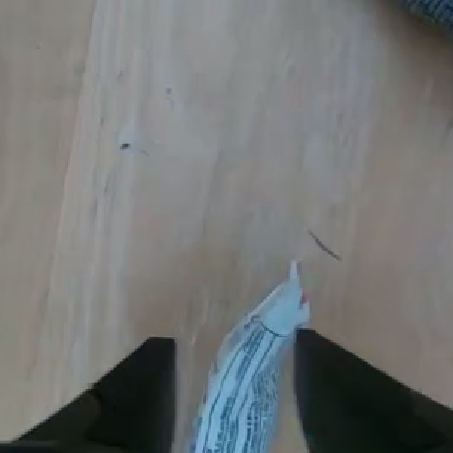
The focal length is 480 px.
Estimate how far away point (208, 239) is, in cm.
15.0
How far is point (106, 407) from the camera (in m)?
0.068
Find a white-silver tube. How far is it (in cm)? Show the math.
Location: (232, 413)
Edges: (208, 384), (278, 403)
Size in pixels = sqrt((278 - 208)^2 + (403 - 384)^2) = 73 px
True size ≈ 2.1 cm
Distance = focal length * true size / size in pixels = 480 * 2.1 / 73 = 13.8 cm
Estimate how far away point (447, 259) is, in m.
0.147
